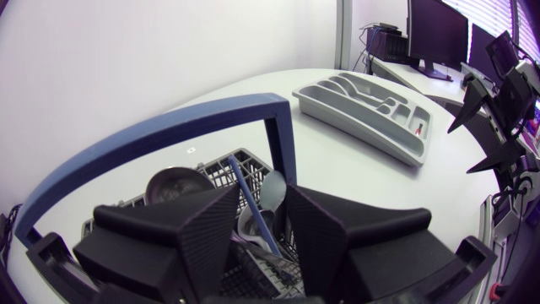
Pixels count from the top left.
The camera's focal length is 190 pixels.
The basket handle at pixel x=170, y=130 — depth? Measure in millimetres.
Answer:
73 millimetres
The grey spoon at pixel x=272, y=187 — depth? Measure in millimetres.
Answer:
133 millimetres
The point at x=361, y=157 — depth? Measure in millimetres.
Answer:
349 millimetres
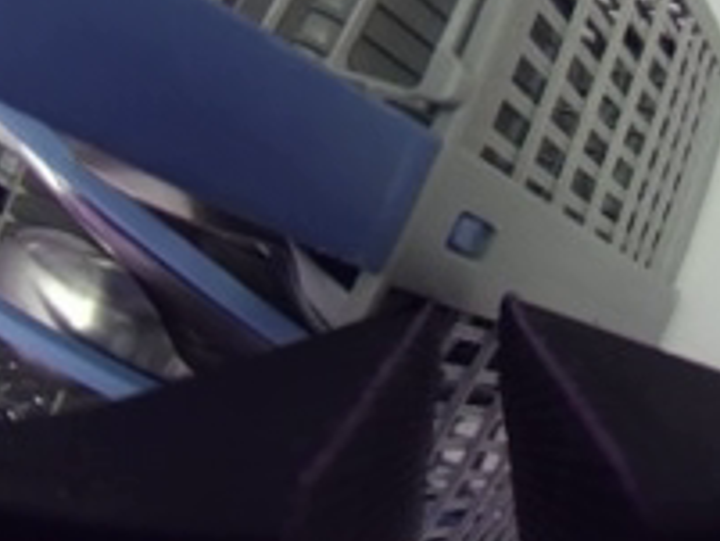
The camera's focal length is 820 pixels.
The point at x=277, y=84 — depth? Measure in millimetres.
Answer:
76 millimetres
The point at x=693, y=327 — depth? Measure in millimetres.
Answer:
188 millimetres
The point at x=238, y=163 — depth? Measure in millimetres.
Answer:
79 millimetres
